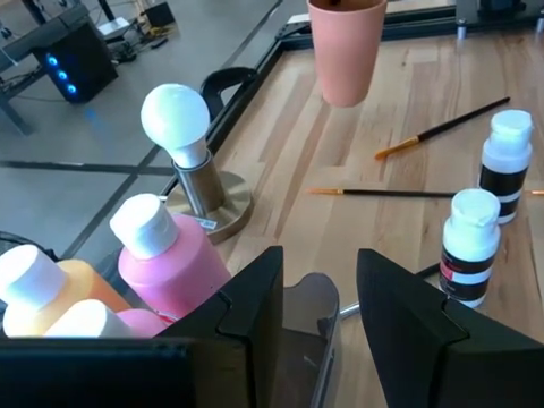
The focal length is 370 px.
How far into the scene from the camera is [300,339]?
289 mm

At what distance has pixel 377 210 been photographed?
0.364m

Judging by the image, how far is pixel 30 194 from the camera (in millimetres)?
2308

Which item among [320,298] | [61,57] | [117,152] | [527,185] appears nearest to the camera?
[320,298]

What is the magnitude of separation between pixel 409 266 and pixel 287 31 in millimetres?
575

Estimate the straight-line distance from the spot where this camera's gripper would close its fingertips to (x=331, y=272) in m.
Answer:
0.226

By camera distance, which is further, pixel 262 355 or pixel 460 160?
pixel 460 160

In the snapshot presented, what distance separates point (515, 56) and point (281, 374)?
1.692ft

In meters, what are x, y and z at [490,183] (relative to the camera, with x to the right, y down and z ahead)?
(0.177, -0.017, 0.288)

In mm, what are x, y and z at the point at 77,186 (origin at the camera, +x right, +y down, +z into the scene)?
(-1153, -104, 2225)

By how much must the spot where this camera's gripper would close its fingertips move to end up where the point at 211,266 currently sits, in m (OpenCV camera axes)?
(-0.050, 0.016, 0.105)

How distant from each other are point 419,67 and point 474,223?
0.402 meters

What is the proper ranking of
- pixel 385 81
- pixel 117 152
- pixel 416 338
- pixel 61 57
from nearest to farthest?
pixel 416 338
pixel 385 81
pixel 117 152
pixel 61 57

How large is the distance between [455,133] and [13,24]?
425.6 centimetres

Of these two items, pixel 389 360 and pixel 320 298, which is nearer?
pixel 389 360

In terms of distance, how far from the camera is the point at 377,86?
0.528 metres

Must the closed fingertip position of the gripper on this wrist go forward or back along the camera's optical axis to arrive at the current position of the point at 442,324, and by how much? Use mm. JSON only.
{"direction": "back", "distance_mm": 47}

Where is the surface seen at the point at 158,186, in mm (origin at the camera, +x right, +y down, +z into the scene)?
(-609, -94, 2000)

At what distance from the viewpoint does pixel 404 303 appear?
2.77 inches

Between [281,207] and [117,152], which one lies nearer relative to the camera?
[281,207]

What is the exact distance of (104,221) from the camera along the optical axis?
1907mm

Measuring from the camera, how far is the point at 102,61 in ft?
10.724

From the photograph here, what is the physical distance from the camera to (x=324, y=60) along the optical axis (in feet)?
1.371

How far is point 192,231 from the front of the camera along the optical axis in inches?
8.18

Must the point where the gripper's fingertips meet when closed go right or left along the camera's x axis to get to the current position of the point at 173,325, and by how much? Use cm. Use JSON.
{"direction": "left", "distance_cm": 3.2}

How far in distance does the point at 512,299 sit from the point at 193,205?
30.1 centimetres

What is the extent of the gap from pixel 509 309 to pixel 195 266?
0.753 feet
